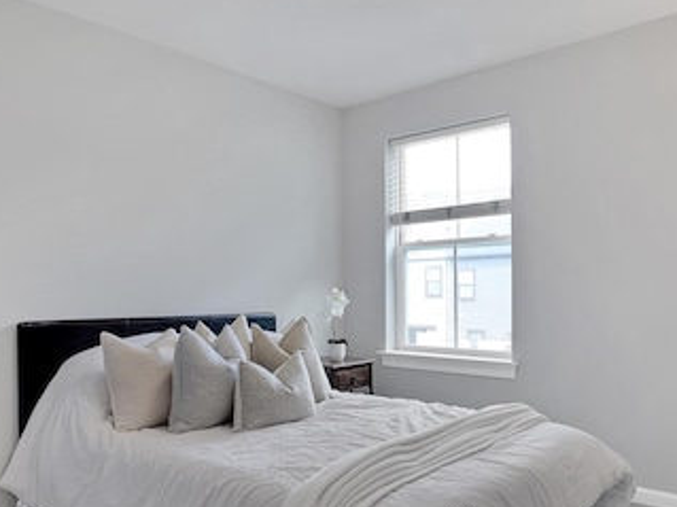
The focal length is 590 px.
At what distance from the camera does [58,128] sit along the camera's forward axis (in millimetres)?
2926

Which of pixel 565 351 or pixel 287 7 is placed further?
pixel 565 351

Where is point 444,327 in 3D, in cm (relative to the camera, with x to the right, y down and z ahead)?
(72, 53, 419)

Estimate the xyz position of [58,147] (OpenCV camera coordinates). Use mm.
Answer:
(-1449, -542, 2916)

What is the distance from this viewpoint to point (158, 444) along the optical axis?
6.95 feet

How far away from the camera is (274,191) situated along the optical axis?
4.14 metres

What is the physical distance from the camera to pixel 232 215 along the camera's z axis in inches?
151

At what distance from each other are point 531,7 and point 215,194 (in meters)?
2.02

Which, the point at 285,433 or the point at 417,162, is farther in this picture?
the point at 417,162

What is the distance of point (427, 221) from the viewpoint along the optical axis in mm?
4290

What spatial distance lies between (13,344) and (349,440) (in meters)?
1.70

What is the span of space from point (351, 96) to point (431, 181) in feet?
2.90

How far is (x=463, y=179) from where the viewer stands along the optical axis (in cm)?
416

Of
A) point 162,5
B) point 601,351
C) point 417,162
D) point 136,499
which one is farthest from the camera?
point 417,162

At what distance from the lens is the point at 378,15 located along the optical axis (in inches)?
127

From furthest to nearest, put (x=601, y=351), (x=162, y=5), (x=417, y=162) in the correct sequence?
(x=417, y=162), (x=601, y=351), (x=162, y=5)

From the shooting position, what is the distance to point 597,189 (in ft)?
11.8

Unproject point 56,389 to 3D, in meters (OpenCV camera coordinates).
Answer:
(-1.33, 0.64, 2.58)

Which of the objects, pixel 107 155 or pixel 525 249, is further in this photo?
pixel 525 249

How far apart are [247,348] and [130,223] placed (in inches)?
39.8

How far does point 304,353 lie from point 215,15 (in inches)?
72.0

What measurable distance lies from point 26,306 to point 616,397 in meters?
3.20

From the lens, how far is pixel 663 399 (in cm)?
331
